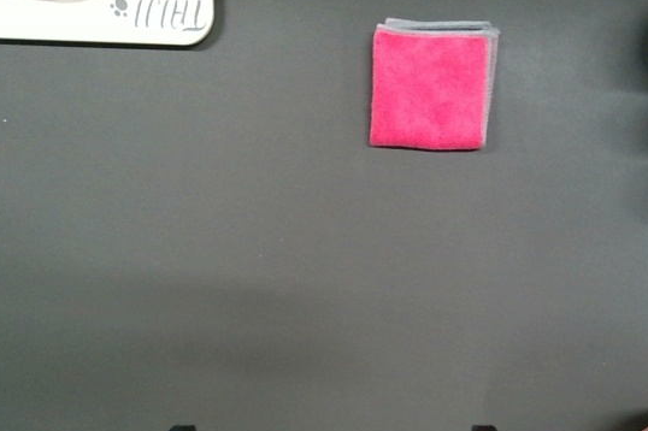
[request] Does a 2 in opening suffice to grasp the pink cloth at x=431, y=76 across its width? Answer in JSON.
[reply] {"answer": false}
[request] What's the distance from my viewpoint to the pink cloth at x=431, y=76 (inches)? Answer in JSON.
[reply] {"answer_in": 18.5}
